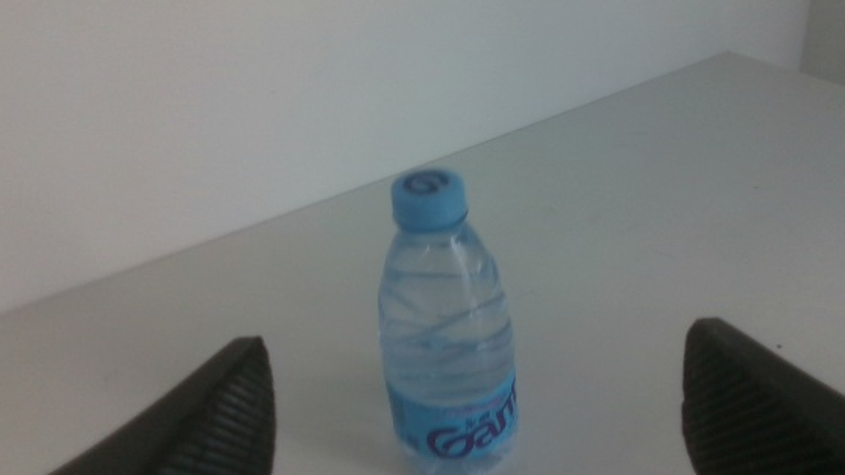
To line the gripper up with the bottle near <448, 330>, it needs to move 0.9 cm left.
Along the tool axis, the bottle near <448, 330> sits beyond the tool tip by 15.1 cm.
